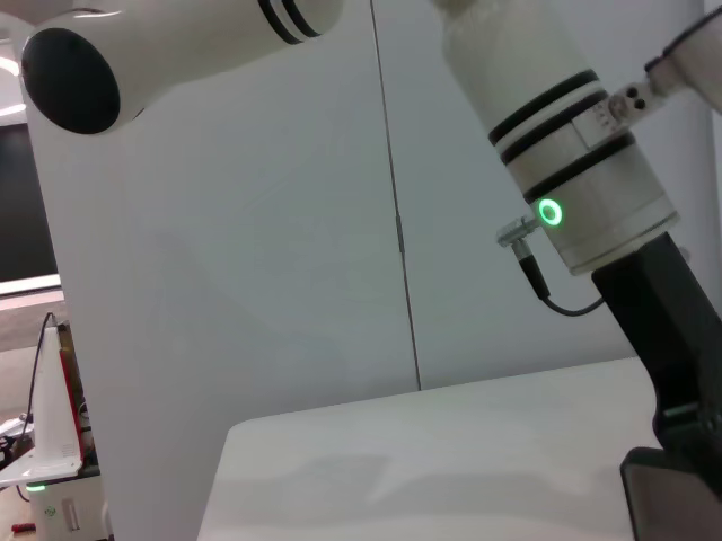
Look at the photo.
The spot at (105, 381) appears at a camera distance of 0.76 m.
Looking at the spot at (188, 514) and the spot at (10, 282), what sits nearer the lens is the spot at (188, 514).
Measured from the camera, the spot at (60, 521) sits behind the spot at (184, 414) by 1.25 m.
In camera coordinates, the spot at (353, 319) has a depth of 0.76 m.
In camera coordinates, the spot at (247, 322) has a depth of 0.75 m.
As the crow flies, the spot at (10, 282) to the spot at (188, 514) is 5.01 m.
